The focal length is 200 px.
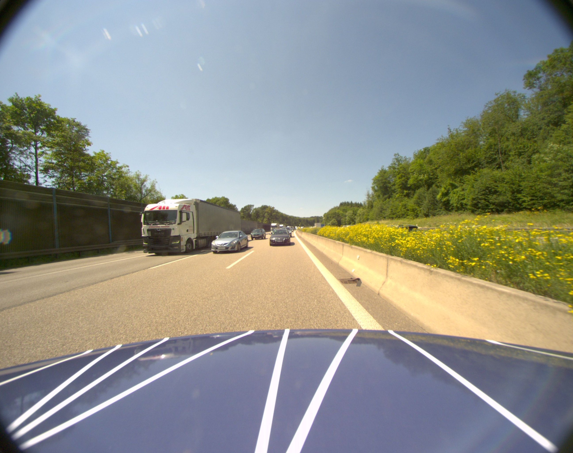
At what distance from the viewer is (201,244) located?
16482mm

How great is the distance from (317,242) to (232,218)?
45.7ft

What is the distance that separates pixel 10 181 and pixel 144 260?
12.2 m

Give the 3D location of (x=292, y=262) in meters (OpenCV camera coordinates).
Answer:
(0.21, 1.58, 9.41)

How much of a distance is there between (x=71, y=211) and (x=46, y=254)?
4.11m

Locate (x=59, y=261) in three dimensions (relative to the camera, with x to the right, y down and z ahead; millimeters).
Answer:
(-13891, 1993, 12230)

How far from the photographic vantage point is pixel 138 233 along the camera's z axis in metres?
20.7

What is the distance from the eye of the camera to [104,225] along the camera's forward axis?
1707 centimetres

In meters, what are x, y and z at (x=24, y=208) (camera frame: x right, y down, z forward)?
(-15.62, -1.18, 11.94)

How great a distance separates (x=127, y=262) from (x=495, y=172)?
44.0 metres

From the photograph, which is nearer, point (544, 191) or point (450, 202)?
point (544, 191)

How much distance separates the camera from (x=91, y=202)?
1617 centimetres

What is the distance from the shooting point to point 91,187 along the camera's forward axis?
18700 millimetres

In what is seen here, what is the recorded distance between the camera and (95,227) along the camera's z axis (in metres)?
16.2

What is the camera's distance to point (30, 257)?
1109 cm

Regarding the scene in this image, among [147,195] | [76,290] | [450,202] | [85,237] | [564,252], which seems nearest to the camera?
[564,252]

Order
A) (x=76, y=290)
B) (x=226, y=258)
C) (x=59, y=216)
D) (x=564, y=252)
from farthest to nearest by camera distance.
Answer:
(x=59, y=216) → (x=226, y=258) → (x=76, y=290) → (x=564, y=252)

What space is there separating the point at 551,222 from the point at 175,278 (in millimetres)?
32731

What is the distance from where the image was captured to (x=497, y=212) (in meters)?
28.3

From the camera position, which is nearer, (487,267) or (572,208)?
(487,267)

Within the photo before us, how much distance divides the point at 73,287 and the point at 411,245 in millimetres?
9877

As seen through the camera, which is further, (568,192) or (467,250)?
(568,192)

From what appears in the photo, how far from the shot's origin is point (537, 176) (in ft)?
74.9
